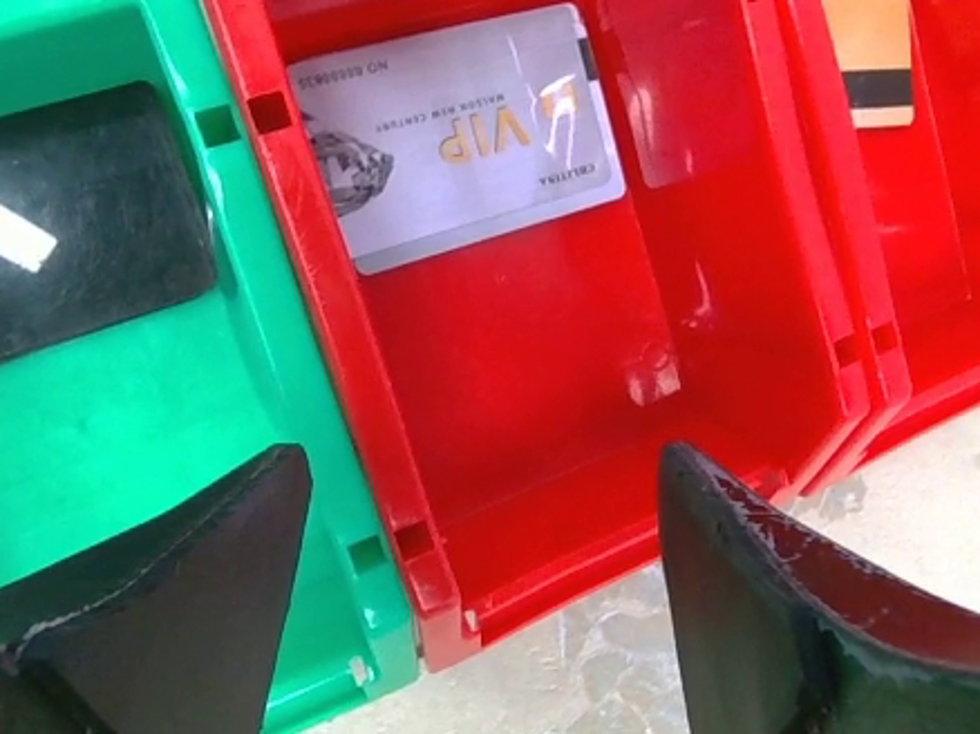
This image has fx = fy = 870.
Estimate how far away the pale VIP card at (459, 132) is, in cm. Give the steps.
Real size ≈ 5.9 cm
Opposite edges: (432, 32), (488, 238)
Size in pixels = √((488 - 432)² + (238 - 32)²) = 213 px
Distance from the camera = focal length × real size / size in pixels = 870 × 5.9 / 213 = 24.1 cm
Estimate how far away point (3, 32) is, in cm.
15.0
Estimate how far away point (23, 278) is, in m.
0.22
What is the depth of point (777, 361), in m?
0.23
